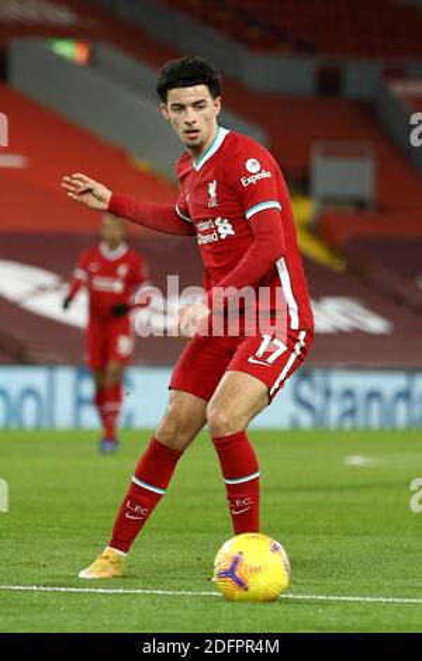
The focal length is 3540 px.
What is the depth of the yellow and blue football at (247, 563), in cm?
1382.8
